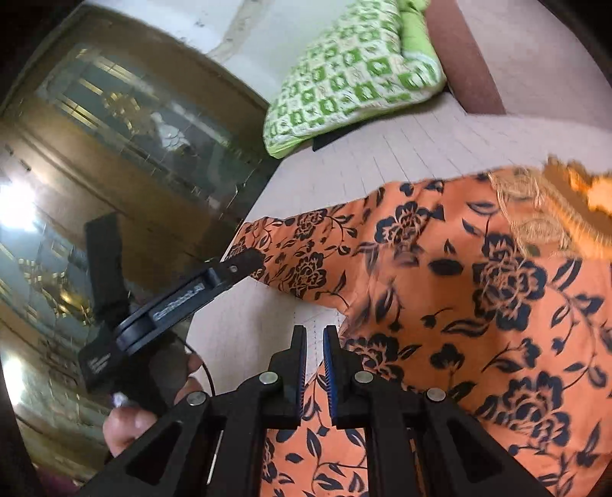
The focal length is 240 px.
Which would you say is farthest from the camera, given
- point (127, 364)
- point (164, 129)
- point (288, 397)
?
point (164, 129)

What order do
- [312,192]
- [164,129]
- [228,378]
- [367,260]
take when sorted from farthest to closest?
[164,129], [312,192], [228,378], [367,260]

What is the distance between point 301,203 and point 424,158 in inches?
11.41

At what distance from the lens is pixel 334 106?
15.57 inches

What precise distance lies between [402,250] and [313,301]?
0.15 metres

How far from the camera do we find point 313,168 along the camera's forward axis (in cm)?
55.7

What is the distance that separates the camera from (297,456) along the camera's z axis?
19.9cm

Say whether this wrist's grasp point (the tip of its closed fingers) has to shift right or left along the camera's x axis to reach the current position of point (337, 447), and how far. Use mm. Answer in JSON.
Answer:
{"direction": "right", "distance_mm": 28}

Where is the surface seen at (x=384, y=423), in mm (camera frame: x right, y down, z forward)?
(23, 46, 55)

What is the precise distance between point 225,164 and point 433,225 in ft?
3.07

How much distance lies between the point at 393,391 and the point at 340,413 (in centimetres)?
2.0

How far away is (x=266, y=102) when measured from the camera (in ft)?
2.85

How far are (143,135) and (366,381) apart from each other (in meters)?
1.09

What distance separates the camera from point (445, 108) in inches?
12.96

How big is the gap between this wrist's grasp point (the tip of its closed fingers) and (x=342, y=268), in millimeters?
200

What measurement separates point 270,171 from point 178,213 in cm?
46.3

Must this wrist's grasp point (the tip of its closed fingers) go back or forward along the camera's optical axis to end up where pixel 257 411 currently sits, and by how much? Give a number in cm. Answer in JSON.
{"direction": "back", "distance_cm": 6.7}

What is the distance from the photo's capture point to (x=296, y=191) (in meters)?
0.57

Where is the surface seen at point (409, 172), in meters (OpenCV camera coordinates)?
(0.162, -0.153, 0.331)

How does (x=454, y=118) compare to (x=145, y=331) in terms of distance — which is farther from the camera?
(x=454, y=118)

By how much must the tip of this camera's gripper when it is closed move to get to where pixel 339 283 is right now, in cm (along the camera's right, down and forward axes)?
(4.0, -1.4, 18.4)

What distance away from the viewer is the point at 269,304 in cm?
42.4

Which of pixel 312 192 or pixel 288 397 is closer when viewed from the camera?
pixel 288 397

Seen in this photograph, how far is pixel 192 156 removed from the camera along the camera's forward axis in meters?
0.82

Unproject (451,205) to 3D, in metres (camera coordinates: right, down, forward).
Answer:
(0.165, -0.071, 0.227)

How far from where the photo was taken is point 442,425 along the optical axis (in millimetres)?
51
